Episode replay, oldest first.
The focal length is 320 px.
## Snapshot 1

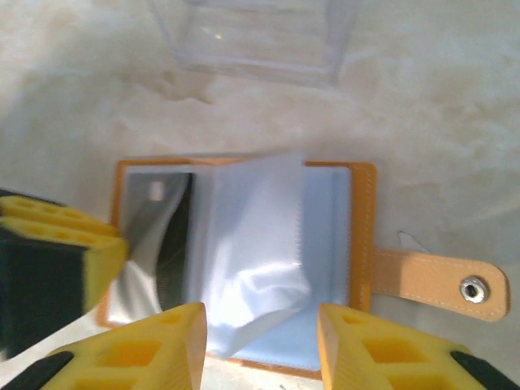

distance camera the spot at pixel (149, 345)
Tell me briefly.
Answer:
71 mm or so.
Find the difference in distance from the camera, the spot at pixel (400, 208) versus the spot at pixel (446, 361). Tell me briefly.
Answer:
Approximately 96 mm.
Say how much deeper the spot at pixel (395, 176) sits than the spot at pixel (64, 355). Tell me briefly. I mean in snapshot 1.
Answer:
Looks like 96 mm.
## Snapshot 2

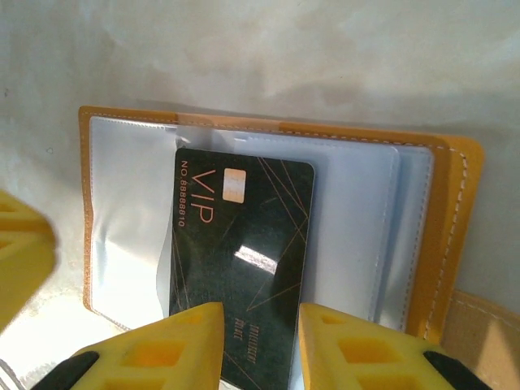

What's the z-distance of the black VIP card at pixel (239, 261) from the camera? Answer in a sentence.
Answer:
That's 111 mm.
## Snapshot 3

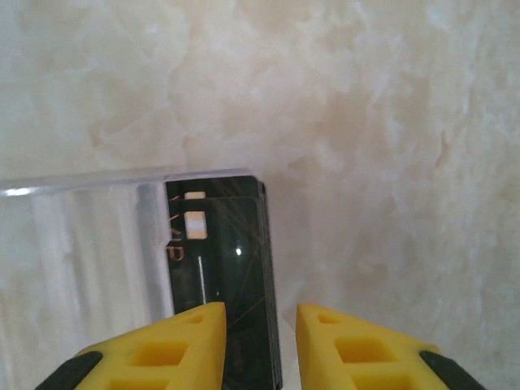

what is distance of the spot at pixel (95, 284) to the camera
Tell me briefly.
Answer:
Looks like 159 mm.
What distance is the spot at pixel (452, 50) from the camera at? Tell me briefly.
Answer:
Maybe 241 mm.
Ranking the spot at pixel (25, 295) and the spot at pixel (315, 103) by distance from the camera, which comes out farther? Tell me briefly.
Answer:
The spot at pixel (315, 103).
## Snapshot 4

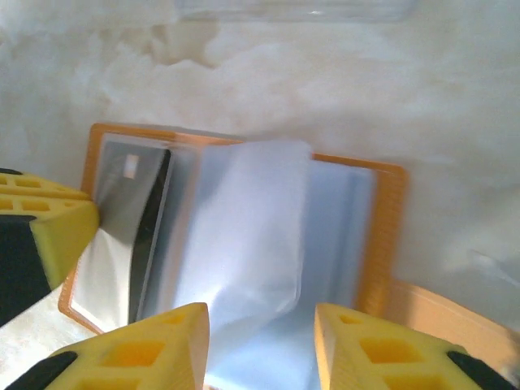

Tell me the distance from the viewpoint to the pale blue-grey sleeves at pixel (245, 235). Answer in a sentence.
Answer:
Its depth is about 124 mm.
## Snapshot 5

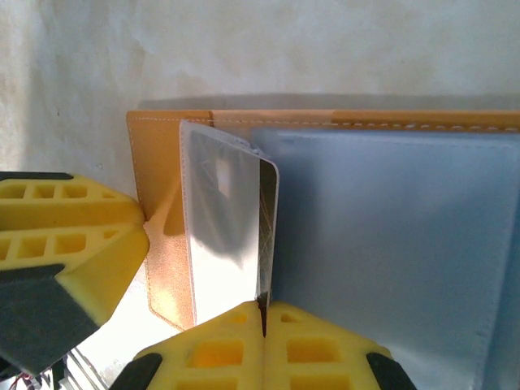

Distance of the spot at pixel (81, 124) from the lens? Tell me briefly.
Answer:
About 187 mm from the camera.
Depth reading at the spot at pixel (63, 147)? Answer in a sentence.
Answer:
I'd say 211 mm.
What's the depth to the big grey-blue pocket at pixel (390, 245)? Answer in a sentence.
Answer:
It's roughly 85 mm from the lens.
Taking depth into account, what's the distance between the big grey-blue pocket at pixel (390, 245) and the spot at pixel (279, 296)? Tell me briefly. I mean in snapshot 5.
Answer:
About 47 mm, straight-line.
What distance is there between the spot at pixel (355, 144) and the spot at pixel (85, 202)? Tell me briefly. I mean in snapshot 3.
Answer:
approx 166 mm
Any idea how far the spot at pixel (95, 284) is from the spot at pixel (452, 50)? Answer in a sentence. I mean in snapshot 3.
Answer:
They're about 289 mm apart.
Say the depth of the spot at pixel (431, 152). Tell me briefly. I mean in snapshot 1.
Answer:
About 156 mm.
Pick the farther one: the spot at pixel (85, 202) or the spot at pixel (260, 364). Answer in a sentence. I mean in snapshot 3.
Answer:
It would be the spot at pixel (85, 202).
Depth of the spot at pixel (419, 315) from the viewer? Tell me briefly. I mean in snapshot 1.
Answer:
146 mm or so.
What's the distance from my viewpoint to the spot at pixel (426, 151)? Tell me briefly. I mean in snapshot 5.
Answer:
About 76 mm.
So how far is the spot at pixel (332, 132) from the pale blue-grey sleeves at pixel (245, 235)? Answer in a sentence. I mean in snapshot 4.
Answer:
They're about 54 mm apart.
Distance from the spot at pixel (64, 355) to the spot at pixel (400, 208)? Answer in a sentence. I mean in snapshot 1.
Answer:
I'd say 145 mm.
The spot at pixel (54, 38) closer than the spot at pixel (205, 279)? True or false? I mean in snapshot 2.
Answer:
false
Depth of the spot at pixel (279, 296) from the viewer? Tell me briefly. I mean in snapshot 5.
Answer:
Roughly 115 mm.
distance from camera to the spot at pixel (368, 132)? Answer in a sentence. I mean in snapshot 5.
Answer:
Its depth is about 84 mm.
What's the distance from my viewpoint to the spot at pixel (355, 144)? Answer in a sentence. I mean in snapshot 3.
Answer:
The depth is 214 mm.
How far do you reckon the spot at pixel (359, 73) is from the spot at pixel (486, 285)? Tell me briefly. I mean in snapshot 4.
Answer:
About 89 mm, straight-line.
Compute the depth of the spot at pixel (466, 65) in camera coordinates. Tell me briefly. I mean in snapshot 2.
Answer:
Estimated at 82 mm.
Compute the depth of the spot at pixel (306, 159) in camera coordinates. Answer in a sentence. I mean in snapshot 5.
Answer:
It's 97 mm away.
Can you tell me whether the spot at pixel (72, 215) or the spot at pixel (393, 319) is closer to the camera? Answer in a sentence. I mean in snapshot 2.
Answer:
The spot at pixel (393, 319) sits closer.
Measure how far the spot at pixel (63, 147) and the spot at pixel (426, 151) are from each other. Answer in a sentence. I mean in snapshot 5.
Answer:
The distance is about 219 mm.
